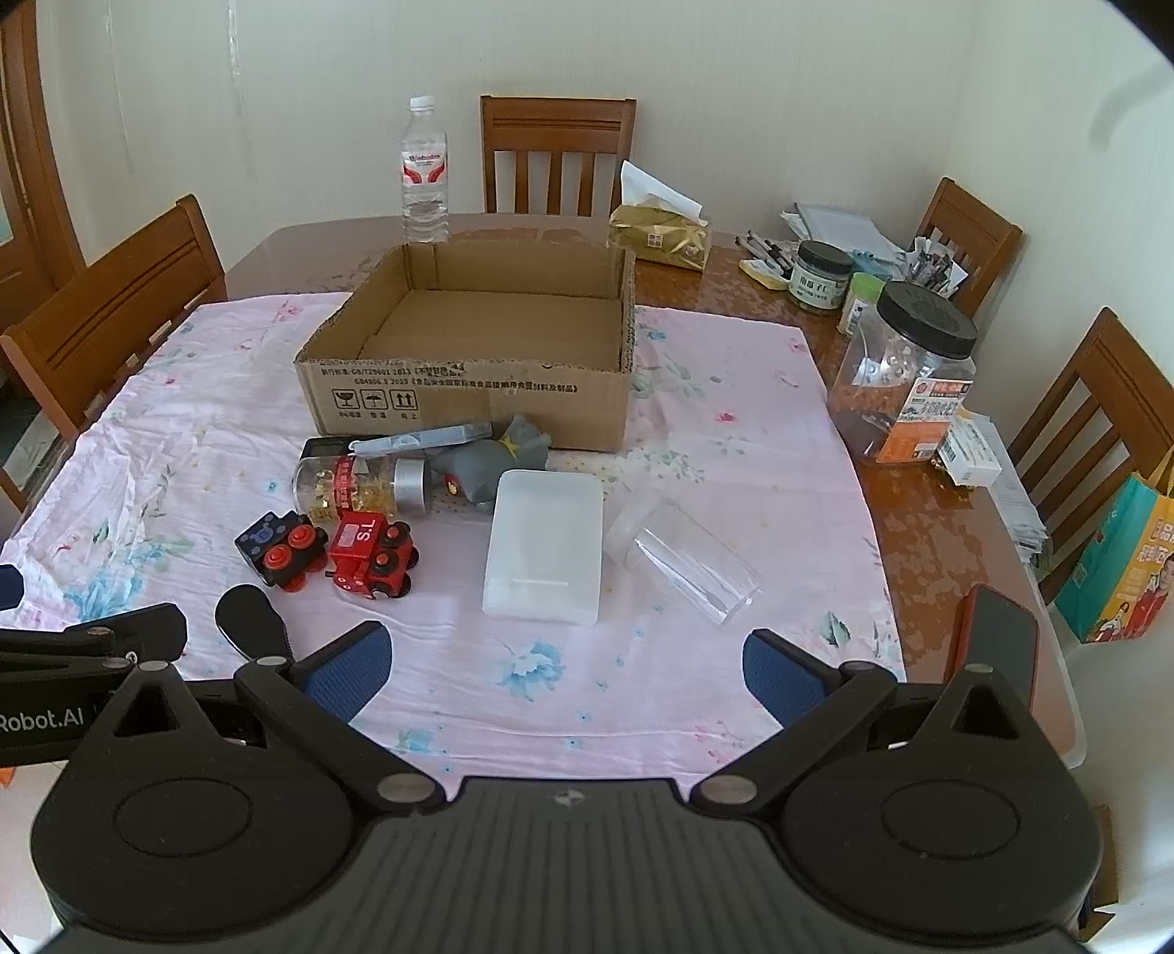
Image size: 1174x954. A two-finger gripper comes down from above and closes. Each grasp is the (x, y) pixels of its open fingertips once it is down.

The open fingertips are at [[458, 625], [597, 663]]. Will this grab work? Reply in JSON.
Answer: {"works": false, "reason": "slips"}

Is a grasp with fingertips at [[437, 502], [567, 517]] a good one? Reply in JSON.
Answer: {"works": false, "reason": "finger_hits_object"}

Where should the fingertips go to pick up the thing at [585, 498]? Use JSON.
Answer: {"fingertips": [[475, 553], [616, 564]]}

